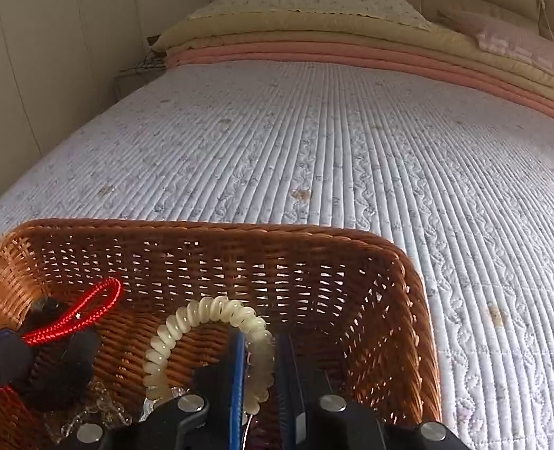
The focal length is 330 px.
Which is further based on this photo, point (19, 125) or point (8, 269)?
point (19, 125)

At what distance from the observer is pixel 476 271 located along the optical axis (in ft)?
0.79

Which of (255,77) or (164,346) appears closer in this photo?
(164,346)

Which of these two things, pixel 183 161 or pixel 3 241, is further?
pixel 183 161

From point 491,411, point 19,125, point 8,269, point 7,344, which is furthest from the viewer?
point 19,125

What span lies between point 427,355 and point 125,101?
74.3cm

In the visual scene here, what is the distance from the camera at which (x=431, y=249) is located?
0.26 m

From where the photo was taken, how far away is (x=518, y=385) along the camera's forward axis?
0.16 meters

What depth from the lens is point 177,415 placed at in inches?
2.64

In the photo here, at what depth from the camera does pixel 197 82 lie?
695mm

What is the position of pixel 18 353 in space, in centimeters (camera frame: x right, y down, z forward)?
(-10.4, 4.8, 9.2)

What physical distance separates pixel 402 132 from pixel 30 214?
20.67 inches

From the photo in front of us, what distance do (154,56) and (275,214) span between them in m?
1.72

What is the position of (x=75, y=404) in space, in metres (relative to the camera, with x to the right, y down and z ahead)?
(-0.107, 0.093, 0.130)

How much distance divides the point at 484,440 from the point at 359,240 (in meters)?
0.15

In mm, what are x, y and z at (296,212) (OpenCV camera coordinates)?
(18, -12, 299)

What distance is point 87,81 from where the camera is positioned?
4.093 feet

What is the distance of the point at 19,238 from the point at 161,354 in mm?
174

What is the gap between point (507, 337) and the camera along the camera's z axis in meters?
0.19

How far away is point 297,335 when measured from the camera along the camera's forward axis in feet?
0.62

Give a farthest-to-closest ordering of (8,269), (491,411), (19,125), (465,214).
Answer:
1. (19,125)
2. (465,214)
3. (8,269)
4. (491,411)

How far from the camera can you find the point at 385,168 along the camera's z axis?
36.3 centimetres

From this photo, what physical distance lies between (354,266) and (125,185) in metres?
0.29
